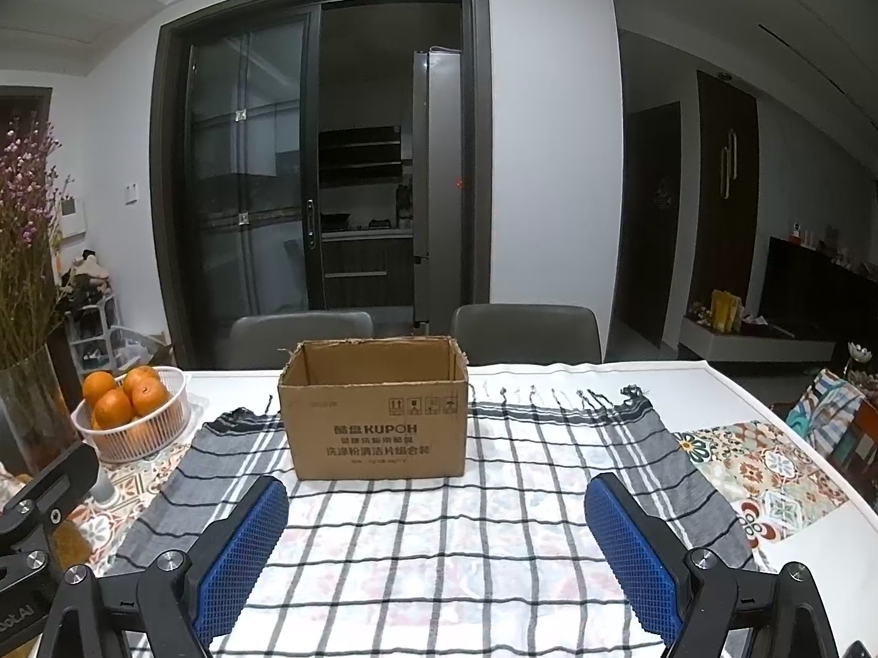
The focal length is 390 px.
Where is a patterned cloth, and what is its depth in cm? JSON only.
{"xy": [462, 613], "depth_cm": 32.5}
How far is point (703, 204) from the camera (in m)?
2.101
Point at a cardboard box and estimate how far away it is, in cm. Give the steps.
Pixel: (368, 409)
Edges: (281, 412), (467, 405)
Size in the image = √((467 - 281)² + (412 - 405)²) = 186 px
True size ≈ 22.9 cm
Depth = focal length · true size / size in the image = 390 · 22.9 / 186 = 48.0 cm
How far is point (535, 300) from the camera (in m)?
1.639
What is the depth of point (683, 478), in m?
0.467
